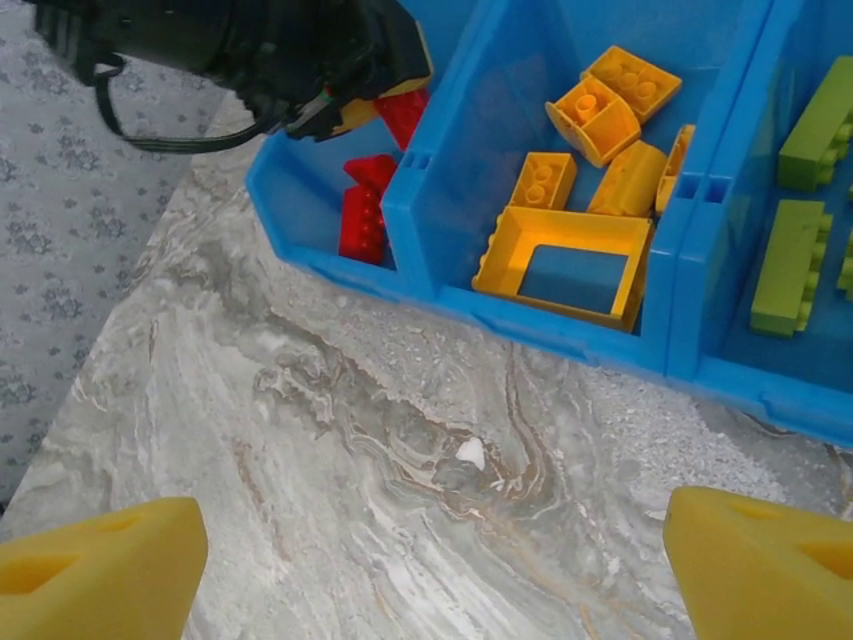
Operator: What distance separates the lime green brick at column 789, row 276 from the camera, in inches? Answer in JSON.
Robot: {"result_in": 9.9}
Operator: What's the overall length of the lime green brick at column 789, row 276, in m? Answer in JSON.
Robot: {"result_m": 0.068}
